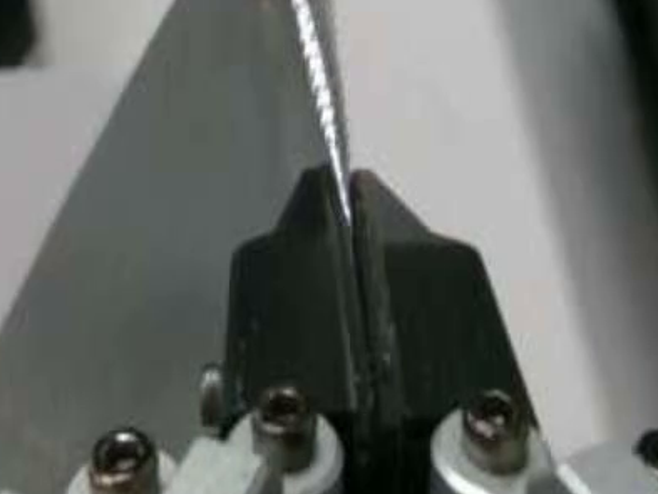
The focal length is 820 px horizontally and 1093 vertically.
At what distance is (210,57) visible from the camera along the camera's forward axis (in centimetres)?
16.0

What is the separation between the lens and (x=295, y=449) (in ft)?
0.284

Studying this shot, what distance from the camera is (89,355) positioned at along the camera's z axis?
0.175 m

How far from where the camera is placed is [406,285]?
4.29 inches

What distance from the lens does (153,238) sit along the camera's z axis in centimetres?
16.8

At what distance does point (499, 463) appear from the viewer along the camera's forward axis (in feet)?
0.288

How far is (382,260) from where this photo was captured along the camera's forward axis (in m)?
0.112

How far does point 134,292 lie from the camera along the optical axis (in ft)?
0.558

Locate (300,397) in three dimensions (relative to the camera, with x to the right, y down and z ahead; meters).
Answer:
(-0.003, 0.012, 0.091)

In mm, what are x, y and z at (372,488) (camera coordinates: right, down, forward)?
(5, 22, 99)

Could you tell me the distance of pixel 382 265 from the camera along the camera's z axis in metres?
0.111
